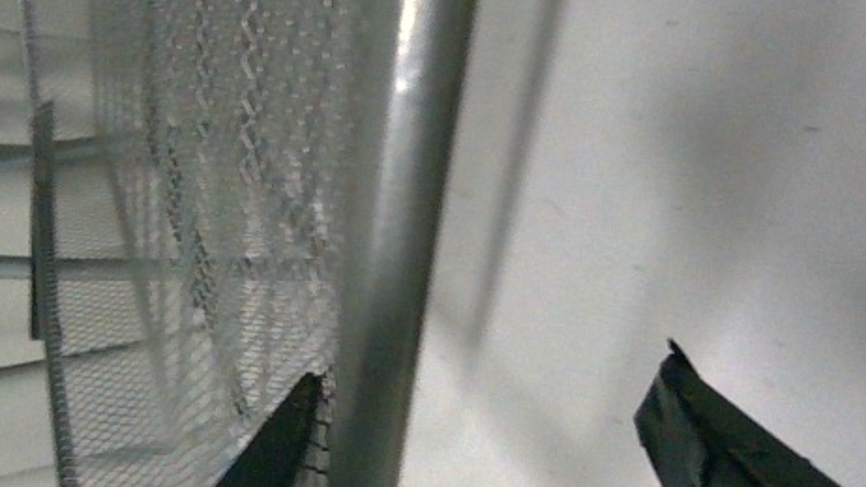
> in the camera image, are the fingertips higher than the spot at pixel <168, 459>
yes
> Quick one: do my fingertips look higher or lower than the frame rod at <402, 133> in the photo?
lower
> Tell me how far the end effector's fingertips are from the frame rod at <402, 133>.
about 4.2 cm
